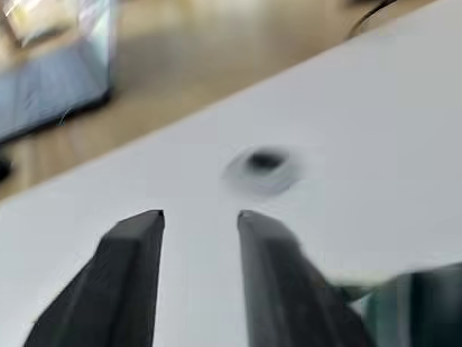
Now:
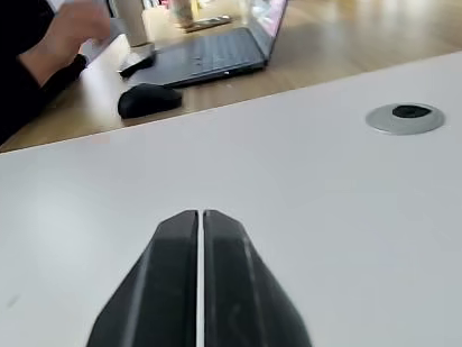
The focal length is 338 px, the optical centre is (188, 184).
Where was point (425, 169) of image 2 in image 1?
[306, 236]
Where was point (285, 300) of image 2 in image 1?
on the gripper
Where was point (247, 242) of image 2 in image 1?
on the gripper
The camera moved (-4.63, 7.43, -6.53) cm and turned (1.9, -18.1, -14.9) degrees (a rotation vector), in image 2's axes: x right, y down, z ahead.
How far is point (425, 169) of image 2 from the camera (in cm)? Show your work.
In image 1: (306, 236)
Lens distortion: small
Without the rotation = (306, 236) rotated by (-1.9, 18.1, 14.9) degrees = (422, 307)
Disparity in y = 307 - 169 = 138 px
Pixels from centre = 307 - 184 = 123 px
Depth = (focal length · move down - pixels from centre · move ahead) / disparity = (338 · 7.43 - 123 · (-6.53)) / 138 = (2511.34 - (-803.19)) / 138 = 3314.53 / 138 = 24.0 cm
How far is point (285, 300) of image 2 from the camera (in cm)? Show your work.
In image 1: it moves with the camera, so can't triangulate
Depth by eye ≈ 6.6 cm
